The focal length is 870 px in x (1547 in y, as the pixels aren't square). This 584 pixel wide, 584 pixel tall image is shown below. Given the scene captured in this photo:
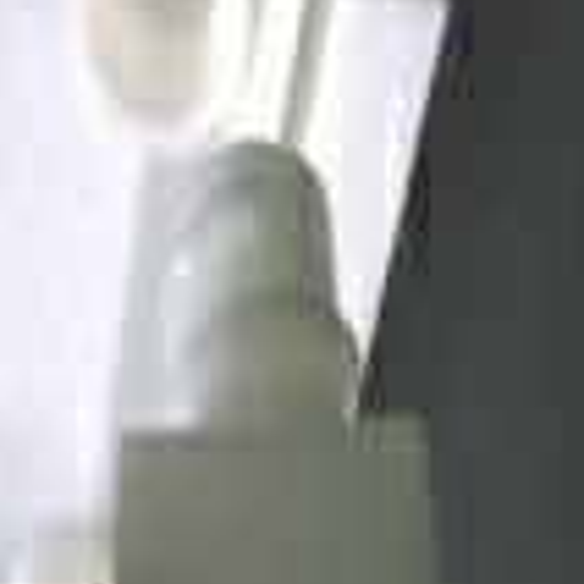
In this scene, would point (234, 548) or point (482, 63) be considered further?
point (482, 63)

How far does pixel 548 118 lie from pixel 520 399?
4.6 centimetres

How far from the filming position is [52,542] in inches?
8.42

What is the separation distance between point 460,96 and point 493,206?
0.77 inches

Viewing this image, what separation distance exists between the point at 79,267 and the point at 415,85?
0.081 meters

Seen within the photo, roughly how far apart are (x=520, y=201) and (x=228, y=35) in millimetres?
85

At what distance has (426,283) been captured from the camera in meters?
0.214

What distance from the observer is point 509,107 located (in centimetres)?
20.2

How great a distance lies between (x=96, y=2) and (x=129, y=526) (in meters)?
0.097

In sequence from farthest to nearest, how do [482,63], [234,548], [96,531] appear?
[96,531] → [482,63] → [234,548]

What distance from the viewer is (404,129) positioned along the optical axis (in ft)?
0.550

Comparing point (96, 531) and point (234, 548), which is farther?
point (96, 531)

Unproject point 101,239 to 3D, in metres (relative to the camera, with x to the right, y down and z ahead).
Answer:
(-0.043, -0.007, 0.195)

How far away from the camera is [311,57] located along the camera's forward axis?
164 millimetres

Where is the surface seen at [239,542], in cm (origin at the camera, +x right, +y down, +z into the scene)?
(-0.4, 1.2, 7.4)

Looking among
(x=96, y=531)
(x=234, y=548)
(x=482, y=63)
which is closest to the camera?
(x=234, y=548)

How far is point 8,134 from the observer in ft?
0.607

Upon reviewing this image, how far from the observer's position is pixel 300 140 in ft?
0.549

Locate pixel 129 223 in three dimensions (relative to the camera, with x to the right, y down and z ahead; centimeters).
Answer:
(-3.7, -0.9, 19.5)

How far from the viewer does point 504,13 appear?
0.636ft

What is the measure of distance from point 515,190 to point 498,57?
0.021 metres

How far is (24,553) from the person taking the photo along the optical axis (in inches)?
8.57
